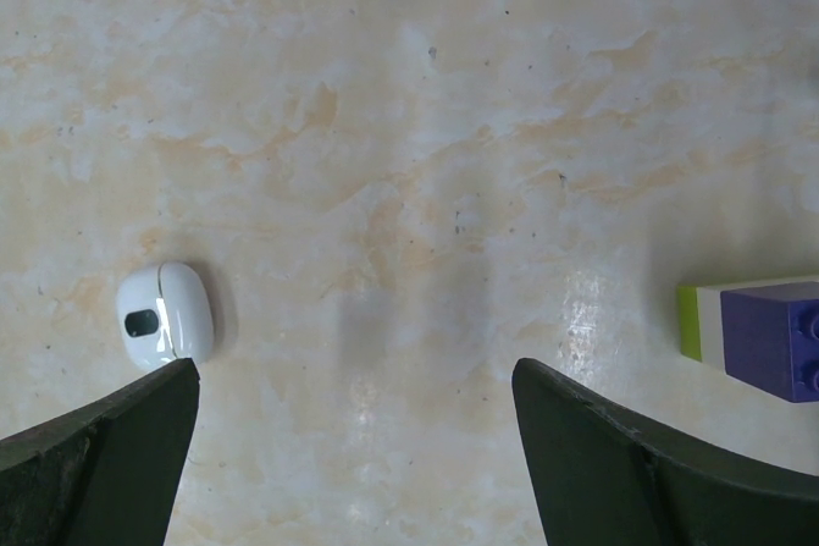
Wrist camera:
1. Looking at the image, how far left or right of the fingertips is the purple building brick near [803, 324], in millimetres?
The horizontal offset in the image from the tool tip to the purple building brick near [803, 324] is 134 mm to the right.
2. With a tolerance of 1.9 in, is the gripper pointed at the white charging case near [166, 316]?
nope
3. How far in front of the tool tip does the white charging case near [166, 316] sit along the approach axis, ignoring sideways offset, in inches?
The axial distance from the jaws to the white charging case near [166, 316] is 2.9 in.
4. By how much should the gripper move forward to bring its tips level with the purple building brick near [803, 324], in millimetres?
The axial distance from the jaws to the purple building brick near [803, 324] is 14 mm.
